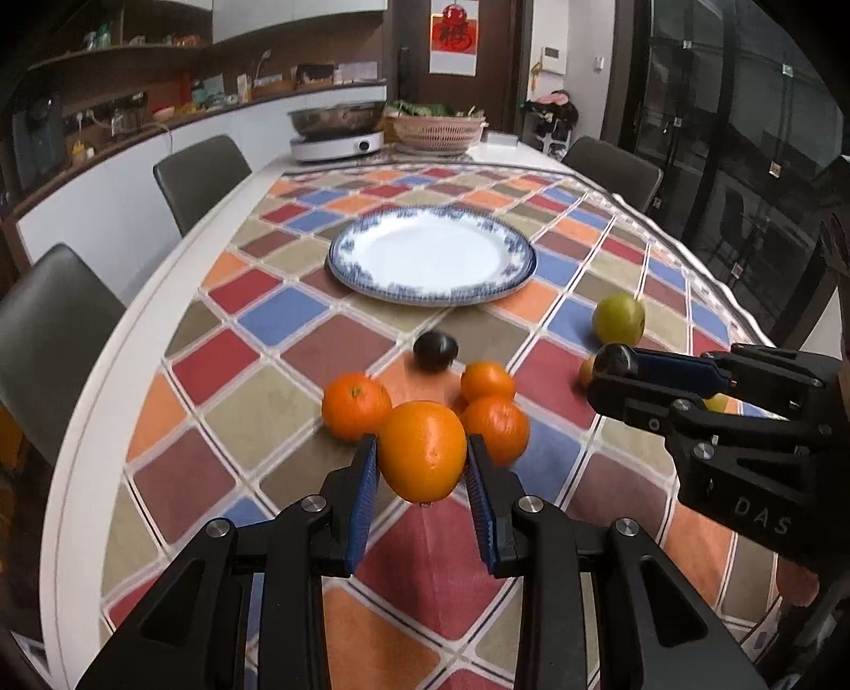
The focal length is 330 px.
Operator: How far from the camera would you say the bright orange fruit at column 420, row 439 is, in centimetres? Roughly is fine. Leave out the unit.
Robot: 10
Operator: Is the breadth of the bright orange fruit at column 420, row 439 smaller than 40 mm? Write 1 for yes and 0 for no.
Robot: 1
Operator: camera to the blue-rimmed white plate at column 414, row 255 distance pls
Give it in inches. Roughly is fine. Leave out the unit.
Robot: 13
